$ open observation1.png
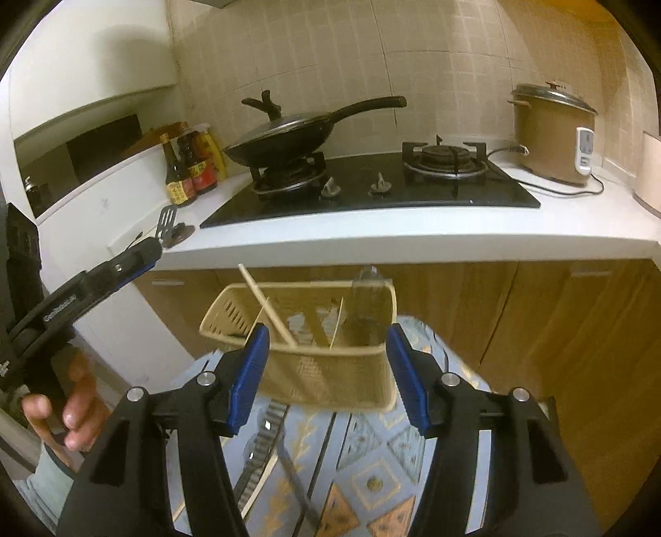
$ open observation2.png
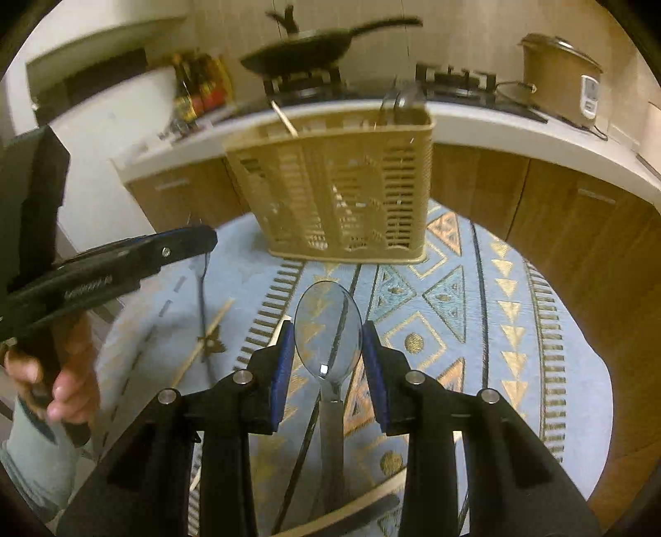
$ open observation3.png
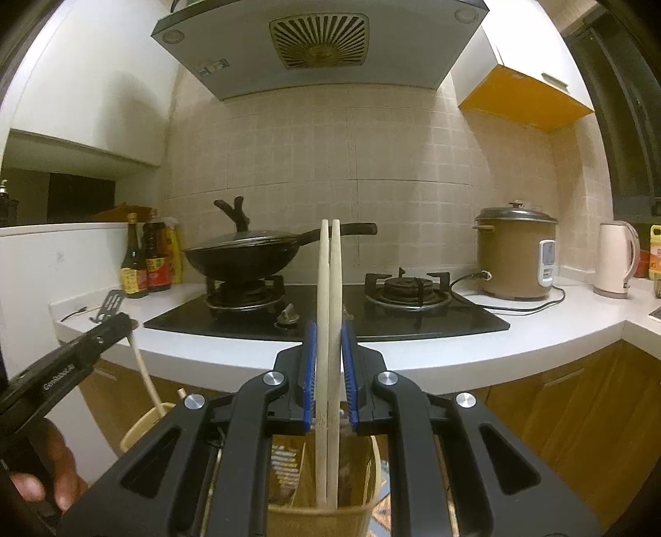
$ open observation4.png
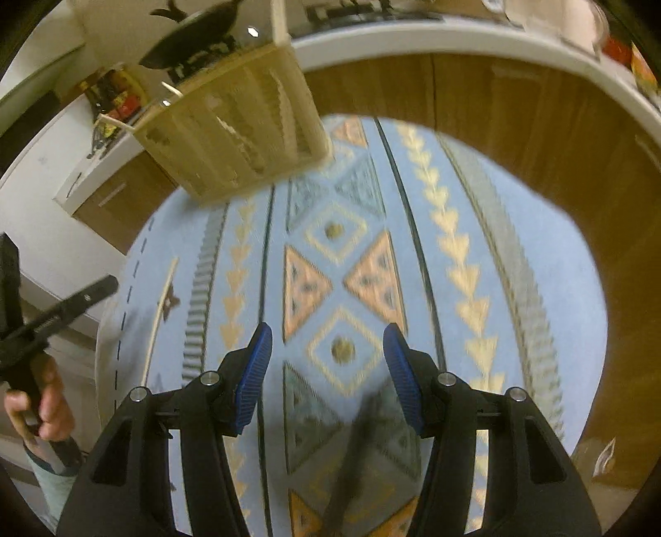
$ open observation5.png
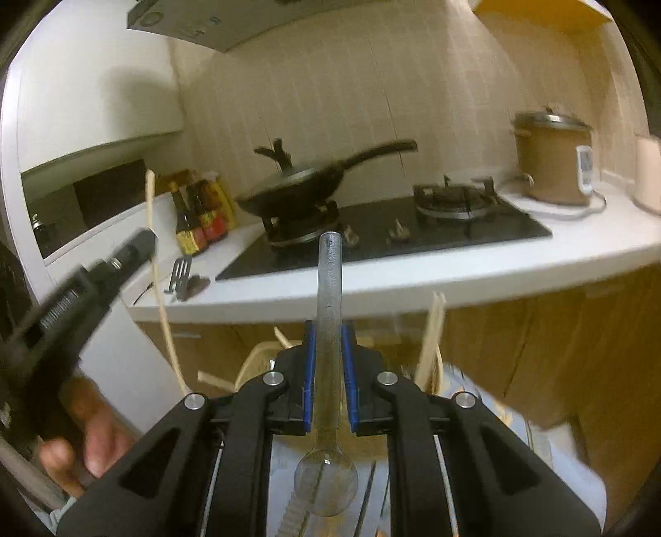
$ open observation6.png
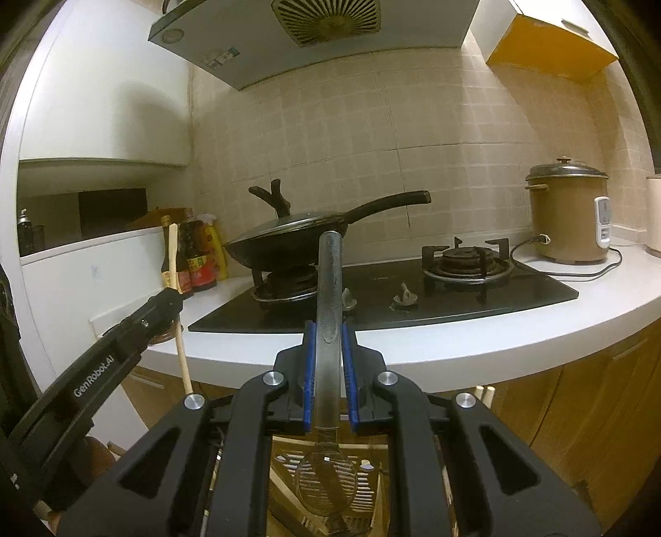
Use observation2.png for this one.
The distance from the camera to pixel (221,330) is 248mm.
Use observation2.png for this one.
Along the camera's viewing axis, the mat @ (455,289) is 227mm out.
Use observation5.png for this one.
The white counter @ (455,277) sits 338mm from the camera.
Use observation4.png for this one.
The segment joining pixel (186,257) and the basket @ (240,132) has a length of 156mm.
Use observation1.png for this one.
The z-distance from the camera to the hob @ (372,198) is 444mm.
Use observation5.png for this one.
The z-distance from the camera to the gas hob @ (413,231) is 498mm.
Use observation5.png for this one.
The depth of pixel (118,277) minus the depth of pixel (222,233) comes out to -787mm.
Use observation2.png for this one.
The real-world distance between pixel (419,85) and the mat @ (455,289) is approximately 557mm.
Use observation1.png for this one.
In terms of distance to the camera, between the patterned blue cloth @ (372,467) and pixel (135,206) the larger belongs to pixel (135,206).
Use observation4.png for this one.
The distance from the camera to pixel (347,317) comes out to 182mm.
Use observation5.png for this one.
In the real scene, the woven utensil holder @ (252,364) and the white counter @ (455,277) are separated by 292mm, point to point.
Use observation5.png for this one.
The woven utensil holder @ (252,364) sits 249mm from the camera.
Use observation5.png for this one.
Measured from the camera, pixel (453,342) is 411mm away.
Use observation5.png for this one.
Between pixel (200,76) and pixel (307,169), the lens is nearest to pixel (307,169).
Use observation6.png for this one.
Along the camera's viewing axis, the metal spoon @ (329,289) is 133mm out.
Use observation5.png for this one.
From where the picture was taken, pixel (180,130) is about 836mm away.
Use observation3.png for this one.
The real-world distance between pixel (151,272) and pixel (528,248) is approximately 1135mm.
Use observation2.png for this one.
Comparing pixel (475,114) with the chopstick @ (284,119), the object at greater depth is pixel (475,114).
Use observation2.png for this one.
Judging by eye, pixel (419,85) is 487mm from the camera.
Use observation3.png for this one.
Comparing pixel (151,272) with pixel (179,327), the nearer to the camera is pixel (179,327).
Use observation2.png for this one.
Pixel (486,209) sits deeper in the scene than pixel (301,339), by 293mm.
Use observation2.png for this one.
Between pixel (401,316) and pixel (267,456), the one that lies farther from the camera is pixel (401,316).
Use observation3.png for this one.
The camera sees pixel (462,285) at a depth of 736mm.
